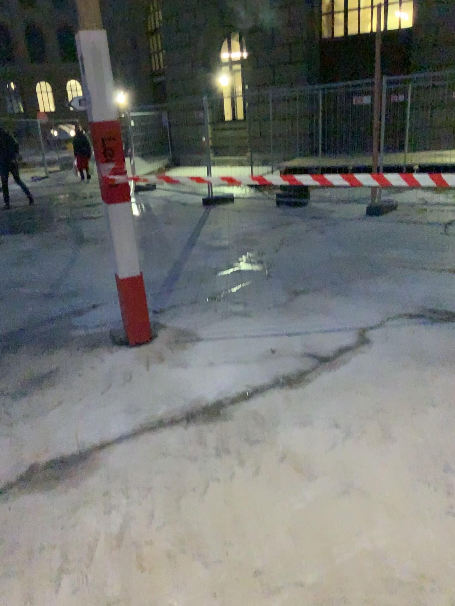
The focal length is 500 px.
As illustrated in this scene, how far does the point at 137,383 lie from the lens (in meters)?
3.07

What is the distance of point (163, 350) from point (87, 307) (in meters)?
1.16

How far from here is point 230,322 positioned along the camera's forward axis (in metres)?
3.97

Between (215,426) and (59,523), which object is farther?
(215,426)

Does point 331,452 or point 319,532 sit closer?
point 319,532

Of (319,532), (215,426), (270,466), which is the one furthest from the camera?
(215,426)

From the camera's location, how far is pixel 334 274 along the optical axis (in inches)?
197

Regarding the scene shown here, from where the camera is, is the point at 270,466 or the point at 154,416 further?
the point at 154,416

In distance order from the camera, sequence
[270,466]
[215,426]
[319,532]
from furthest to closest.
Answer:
[215,426] > [270,466] > [319,532]

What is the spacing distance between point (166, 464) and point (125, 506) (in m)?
0.31

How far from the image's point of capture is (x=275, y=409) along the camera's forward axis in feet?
8.96

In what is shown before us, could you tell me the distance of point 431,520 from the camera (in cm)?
193

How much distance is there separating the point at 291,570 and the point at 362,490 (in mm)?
520

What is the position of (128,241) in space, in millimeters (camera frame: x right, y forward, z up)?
(-665, 3400, 371)

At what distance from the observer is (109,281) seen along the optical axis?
4.98m

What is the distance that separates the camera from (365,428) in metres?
2.51

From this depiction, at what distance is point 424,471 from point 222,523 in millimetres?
914

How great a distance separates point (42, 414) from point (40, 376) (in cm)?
48

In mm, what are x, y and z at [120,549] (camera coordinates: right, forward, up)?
(-389, 1858, -934)

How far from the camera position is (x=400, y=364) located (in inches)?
123

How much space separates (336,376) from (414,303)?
148cm

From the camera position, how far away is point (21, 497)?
217 centimetres

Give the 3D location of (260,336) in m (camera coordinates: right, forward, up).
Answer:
(0.25, 3.68, -0.29)
